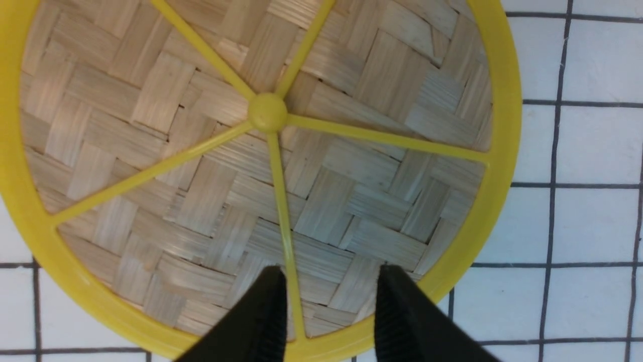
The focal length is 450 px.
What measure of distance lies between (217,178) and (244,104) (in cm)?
3.1

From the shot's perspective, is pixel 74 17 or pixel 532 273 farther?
pixel 532 273

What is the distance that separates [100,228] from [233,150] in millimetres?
63

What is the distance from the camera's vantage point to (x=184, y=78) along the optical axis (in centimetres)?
17.0

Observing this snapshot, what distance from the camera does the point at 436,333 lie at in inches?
3.28

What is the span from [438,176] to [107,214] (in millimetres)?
135

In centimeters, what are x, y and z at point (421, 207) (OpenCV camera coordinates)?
(4.1, 0.9, 19.1)

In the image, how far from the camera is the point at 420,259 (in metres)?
0.20

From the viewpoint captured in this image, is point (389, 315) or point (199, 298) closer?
point (389, 315)

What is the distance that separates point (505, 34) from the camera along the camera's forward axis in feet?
0.64

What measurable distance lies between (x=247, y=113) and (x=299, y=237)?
0.05 meters

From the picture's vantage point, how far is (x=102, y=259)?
18.5cm

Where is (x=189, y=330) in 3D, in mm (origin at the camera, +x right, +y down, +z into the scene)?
(-57, 61, 193)

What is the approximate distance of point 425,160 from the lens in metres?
0.19

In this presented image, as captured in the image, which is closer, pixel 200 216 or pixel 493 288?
pixel 200 216

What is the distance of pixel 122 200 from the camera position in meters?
0.18

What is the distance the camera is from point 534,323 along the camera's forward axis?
0.23 m

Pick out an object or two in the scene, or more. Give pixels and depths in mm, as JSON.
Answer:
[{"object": "lid", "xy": [352, 166], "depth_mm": 180}]
